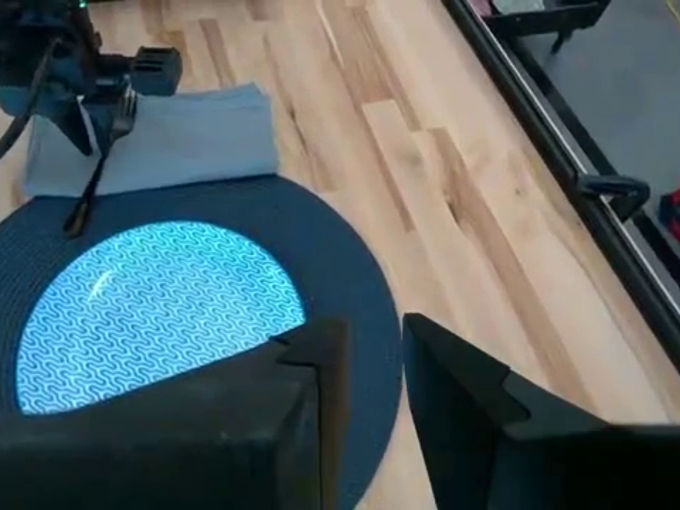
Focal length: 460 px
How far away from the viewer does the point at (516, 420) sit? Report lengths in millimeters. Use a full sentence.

Measured from the camera, the point at (516, 420) is 60 mm away.

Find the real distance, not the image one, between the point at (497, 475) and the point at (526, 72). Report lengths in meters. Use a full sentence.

The distance separating the point at (497, 475) and the point at (526, 72) is roughly 2.088 m.

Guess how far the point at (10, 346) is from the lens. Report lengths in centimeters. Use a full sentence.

The camera sees the point at (10, 346) at a depth of 35.2 cm.

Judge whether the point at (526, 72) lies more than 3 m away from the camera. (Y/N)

N.

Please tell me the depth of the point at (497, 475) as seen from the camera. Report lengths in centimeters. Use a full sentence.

From where the picture was taken, the point at (497, 475) is about 6.1 cm away.

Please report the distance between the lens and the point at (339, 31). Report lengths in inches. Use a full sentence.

The distance between the lens and the point at (339, 31) is 23.4 in.

